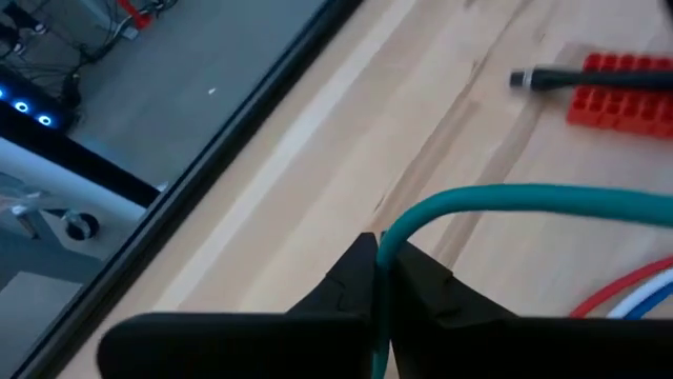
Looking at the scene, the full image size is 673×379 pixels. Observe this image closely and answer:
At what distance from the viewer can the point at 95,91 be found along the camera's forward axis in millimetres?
2292

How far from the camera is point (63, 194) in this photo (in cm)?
111.8

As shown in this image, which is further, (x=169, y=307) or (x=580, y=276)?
(x=169, y=307)

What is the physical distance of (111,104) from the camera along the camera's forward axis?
211.4cm

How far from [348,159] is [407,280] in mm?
186

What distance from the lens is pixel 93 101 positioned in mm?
2231

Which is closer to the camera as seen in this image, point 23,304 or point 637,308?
point 637,308

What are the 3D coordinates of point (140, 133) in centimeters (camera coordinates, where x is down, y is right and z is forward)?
(-32.7, -109.2, 185.1)

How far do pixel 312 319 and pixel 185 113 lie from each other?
6.466ft

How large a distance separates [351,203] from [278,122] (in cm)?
11.1

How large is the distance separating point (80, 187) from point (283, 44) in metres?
1.132

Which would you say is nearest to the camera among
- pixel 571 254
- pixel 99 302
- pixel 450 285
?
pixel 450 285

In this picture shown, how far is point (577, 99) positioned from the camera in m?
0.198

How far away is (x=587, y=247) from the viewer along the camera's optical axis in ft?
0.572

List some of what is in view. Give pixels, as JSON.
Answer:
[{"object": "green cord", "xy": [505, 200]}]

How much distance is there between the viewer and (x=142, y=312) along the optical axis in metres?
0.264

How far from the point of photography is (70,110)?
2.213 meters

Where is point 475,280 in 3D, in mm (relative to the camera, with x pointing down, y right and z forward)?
(48, 75, 186)
